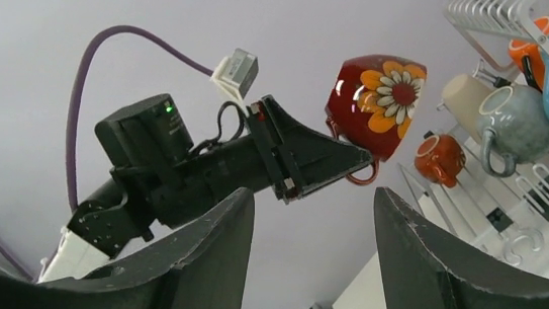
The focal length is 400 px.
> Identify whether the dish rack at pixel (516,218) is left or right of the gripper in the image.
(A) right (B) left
A
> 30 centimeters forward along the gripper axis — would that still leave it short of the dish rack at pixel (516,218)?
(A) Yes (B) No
B
